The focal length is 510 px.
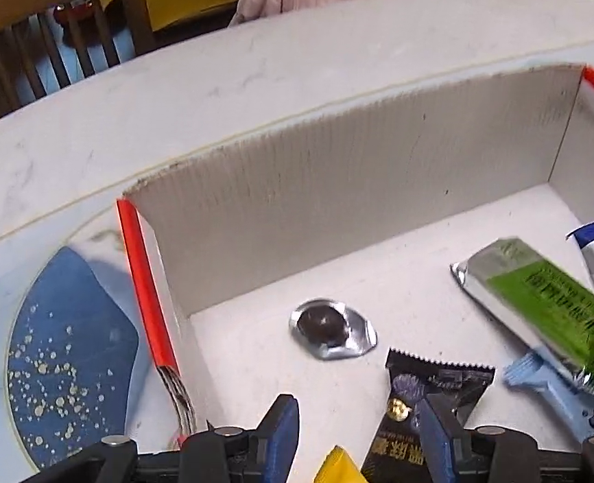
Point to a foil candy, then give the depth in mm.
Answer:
[331,328], 286 mm

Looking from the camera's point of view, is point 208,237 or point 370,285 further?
point 370,285

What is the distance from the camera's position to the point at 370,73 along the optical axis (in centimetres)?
45.2

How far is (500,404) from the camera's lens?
253 mm

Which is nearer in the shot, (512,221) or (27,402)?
(27,402)

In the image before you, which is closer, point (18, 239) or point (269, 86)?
point (18, 239)

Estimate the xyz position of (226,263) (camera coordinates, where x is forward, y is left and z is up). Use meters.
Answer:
(0.288, 0.040, -0.012)

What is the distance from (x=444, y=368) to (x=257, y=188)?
0.130 metres

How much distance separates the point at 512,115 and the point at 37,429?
0.348 meters

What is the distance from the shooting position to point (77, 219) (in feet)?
1.235

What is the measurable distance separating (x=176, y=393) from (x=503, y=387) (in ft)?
0.589

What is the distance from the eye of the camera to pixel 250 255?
29.2cm

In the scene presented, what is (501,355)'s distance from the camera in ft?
0.890

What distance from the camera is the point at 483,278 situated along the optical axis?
0.906ft

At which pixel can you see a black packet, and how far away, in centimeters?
[399, 448], 22.3 centimeters

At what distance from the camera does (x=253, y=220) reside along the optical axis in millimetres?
274

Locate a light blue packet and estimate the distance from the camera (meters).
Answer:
(571, 404), 0.226 meters

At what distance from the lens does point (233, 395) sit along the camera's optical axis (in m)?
0.275

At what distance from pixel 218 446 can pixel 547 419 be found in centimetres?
21.9

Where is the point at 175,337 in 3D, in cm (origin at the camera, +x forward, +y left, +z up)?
(19.9, 4.9, -3.7)

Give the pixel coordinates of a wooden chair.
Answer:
(36, 27)

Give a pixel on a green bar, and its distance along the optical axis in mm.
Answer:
[544, 308], 248 mm
